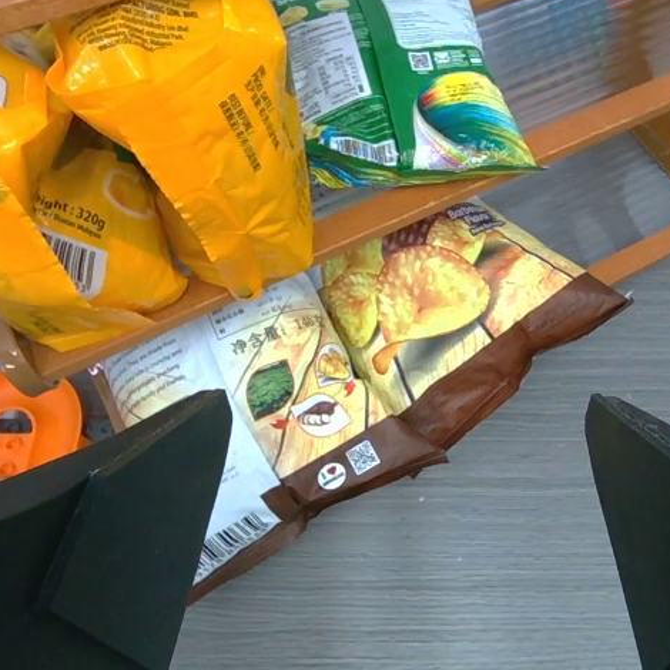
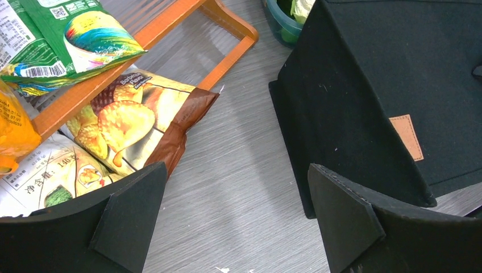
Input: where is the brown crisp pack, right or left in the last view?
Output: Left
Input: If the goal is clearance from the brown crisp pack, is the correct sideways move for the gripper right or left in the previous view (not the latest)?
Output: Left
